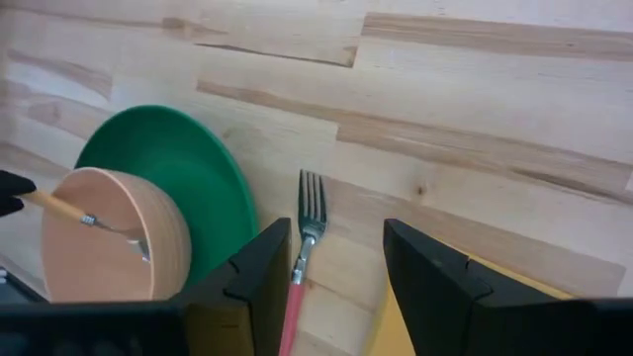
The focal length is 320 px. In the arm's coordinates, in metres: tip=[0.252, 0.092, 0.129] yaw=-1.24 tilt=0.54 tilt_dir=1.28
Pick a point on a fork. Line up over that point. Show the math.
Fork: at (313, 213)
Where the gripper would land: (414, 193)
Offset right in the image ≈ -0.080 m
Offset up in the image ≈ -0.019 m
Image right, in the arm's axes = (cos(yaw), sin(yaw)) = (cos(-1.24), sin(-1.24)) = (0.325, -0.946)
Image up, in the arm's axes = (-sin(yaw), cos(yaw)) = (0.946, 0.325)
Move = offset right · image right + offset up · image up = -0.080 · (0.325, -0.946) + (-0.019) · (0.946, 0.325) = (-0.044, 0.070) m
New position = tip + move = (0.252, 0.092) + (-0.044, 0.070) = (0.208, 0.162) m
Length of the move = √((-0.044)² + 0.070²) = 0.083 m
Lined up to begin with (within 0.02 m)? 0.083 ≥ 0.02, so no
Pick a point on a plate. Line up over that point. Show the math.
Plate: at (152, 143)
Where the gripper would land: (414, 193)
Offset right in the image ≈ -0.256 m
Offset up in the image ≈ 0.040 m
Image right, in the arm's axes = (cos(yaw), sin(yaw)) = (cos(-1.24), sin(-1.24)) = (0.325, -0.946)
Image up, in the arm's axes = (-sin(yaw), cos(yaw)) = (0.946, 0.325)
Move = offset right · image right + offset up · image up = -0.256 · (0.325, -0.946) + 0.040 · (0.946, 0.325) = (-0.045, 0.255) m
New position = tip + move = (0.252, 0.092) + (-0.045, 0.255) = (0.207, 0.347) m
Length of the move = √((-0.045)² + 0.255²) = 0.259 m
Lined up to begin with (within 0.02 m)? 0.259 ≥ 0.02, so no
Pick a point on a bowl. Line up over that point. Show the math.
Bowl: at (97, 271)
Where the gripper would land: (414, 193)
Offset right in the image ≈ -0.305 m
Offset up in the image ≈ -0.091 m
Image right, in the arm's axes = (cos(yaw), sin(yaw)) = (cos(-1.24), sin(-1.24)) = (0.325, -0.946)
Image up, in the arm's axes = (-sin(yaw), cos(yaw)) = (0.946, 0.325)
Move = offset right · image right + offset up · image up = -0.305 · (0.325, -0.946) + (-0.091) · (0.946, 0.325) = (-0.185, 0.259) m
New position = tip + move = (0.252, 0.092) + (-0.185, 0.259) = (0.067, 0.351) m
Length of the move = √((-0.185)² + 0.259²) = 0.318 m
Lined up to begin with (within 0.02 m)? 0.318 ≥ 0.02, so no
